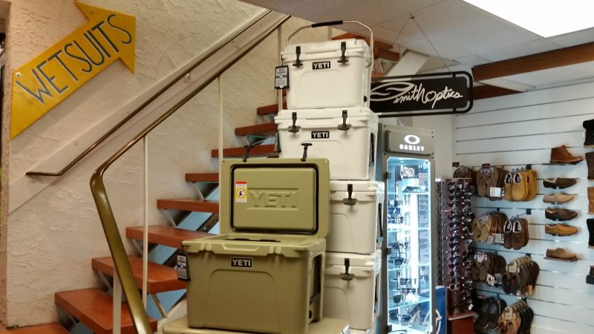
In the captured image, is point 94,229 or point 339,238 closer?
point 339,238

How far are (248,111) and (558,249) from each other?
3754 millimetres

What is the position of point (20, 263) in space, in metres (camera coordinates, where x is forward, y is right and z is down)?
(3.20, -1.96, 0.68)

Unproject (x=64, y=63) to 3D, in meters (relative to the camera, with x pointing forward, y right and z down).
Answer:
(3.44, -1.76, -0.79)

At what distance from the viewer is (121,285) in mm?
2061

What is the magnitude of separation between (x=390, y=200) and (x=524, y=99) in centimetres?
300

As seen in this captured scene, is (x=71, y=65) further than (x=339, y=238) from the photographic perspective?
Yes

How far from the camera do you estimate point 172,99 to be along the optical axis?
4.00 metres

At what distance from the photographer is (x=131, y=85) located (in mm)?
3834

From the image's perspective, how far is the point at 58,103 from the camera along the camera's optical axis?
3.42m

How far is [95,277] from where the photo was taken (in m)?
3.52

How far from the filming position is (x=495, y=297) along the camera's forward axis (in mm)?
5672

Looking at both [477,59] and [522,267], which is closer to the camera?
[477,59]

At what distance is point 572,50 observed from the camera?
398 centimetres

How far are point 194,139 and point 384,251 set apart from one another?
80.7 inches

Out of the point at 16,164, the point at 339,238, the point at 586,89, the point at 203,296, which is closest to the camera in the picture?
the point at 203,296

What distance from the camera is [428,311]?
3908 mm

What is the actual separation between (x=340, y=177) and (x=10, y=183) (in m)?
2.33

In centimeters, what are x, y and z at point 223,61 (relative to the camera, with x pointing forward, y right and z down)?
(428, -70, -99)

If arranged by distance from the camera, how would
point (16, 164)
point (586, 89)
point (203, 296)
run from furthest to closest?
point (586, 89)
point (16, 164)
point (203, 296)

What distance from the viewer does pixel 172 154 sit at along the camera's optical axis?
13.4 feet

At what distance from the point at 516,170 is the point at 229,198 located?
427 centimetres

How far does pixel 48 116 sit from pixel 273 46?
2.42 meters
